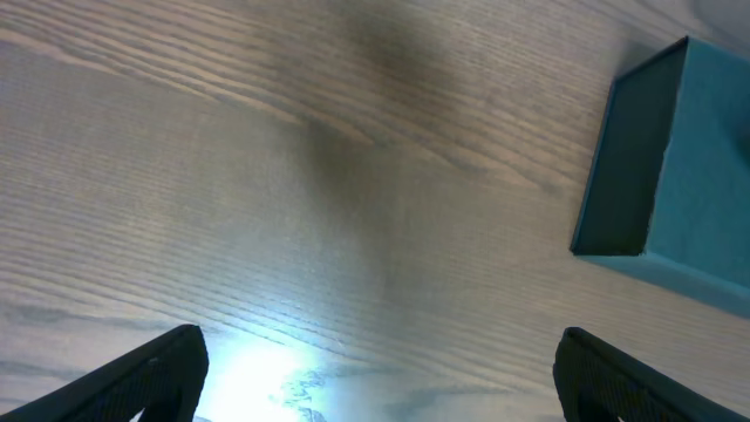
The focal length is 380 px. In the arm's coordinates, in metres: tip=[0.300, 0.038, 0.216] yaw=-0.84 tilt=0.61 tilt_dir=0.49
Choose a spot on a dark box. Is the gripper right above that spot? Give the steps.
Dark box: pixel (662, 230)
Spot straight below the gripper: (331, 287)
Offset right in the picture ~ 0.235 m
Offset up in the picture ~ 0.045 m
Picture right, in the arm's axes = (cos(yaw), sin(yaw)) = (cos(-0.84), sin(-0.84)) = (0.667, -0.745)
Picture up, in the arm's axes = (-sin(yaw), cos(yaw)) = (0.745, 0.667)
Move = offset right * picture right + offset up * picture up = 0.235 * (0.667, -0.745) + 0.045 * (0.745, 0.667) = (0.190, -0.145) m
Goal = tip + move = (0.300, 0.038) + (0.190, -0.145) = (0.490, -0.107) m
Distance to move = sqrt(0.190**2 + (-0.145)**2) = 0.239 m
Lined up (within 0.02 m)? 0.239 >= 0.02, so no
